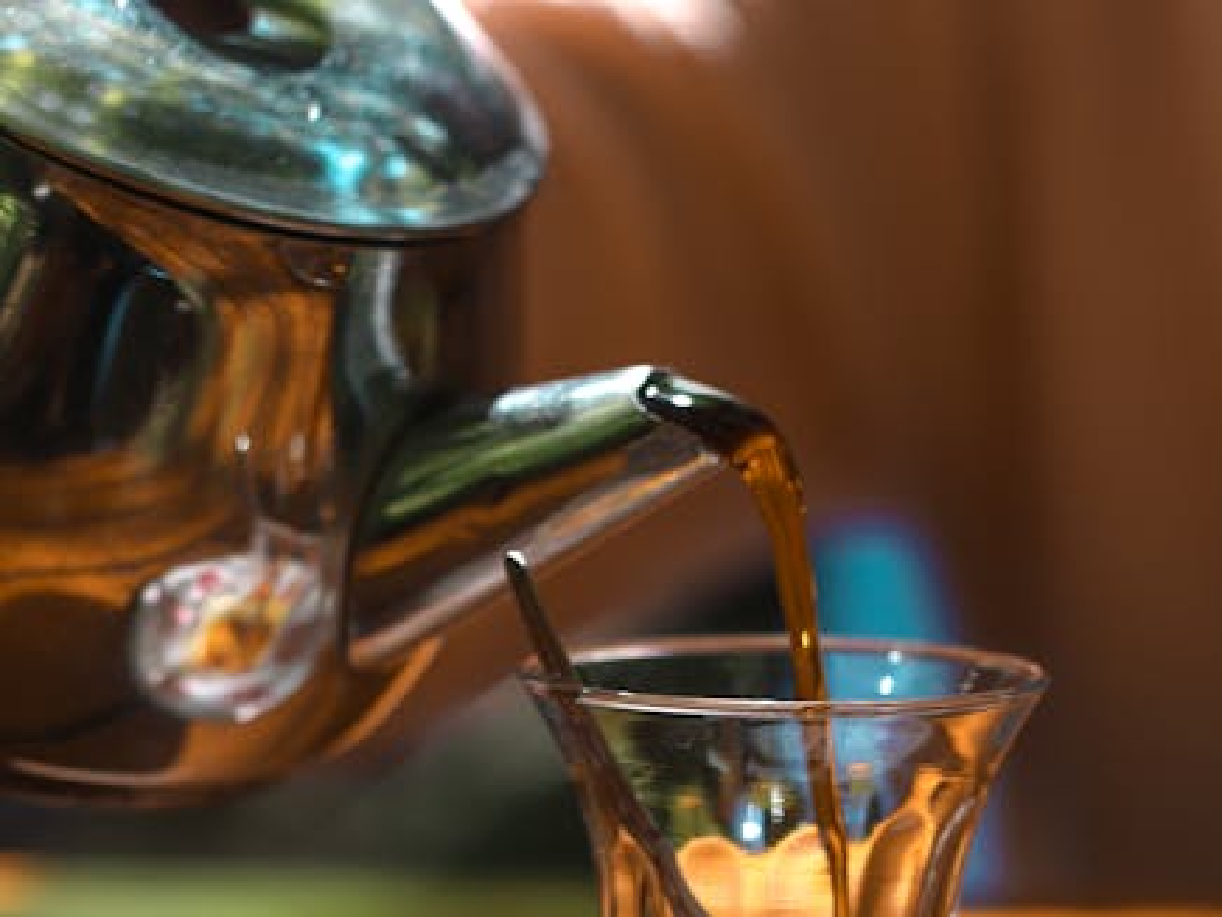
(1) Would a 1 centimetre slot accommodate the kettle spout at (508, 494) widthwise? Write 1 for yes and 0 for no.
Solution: 0
